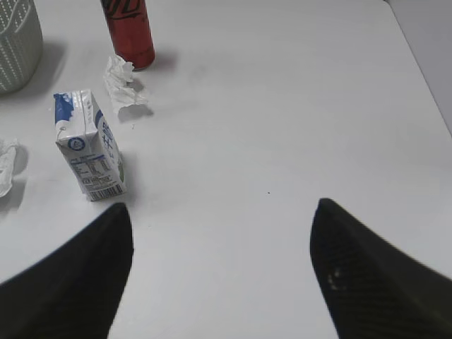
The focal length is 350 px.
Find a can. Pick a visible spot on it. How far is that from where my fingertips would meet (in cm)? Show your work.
Where the fingertips would meet: pixel (224, 229), depth ≈ 12.1 cm
Can: pixel (126, 15), depth ≈ 44.5 cm
Forward = object depth − fingertip depth = 44.5 − 12.1 = 32.4 cm
Right of the fingertips ≈ -12.8 cm
Down from the fingertips ≈ -20.5 cm
Distance = √(forward² + right² + down²) = √(32.4² + (-12.8)² + (-20.5)²) = 40.4 cm
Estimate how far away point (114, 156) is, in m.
0.361
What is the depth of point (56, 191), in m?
0.380
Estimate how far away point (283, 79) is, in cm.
49.2
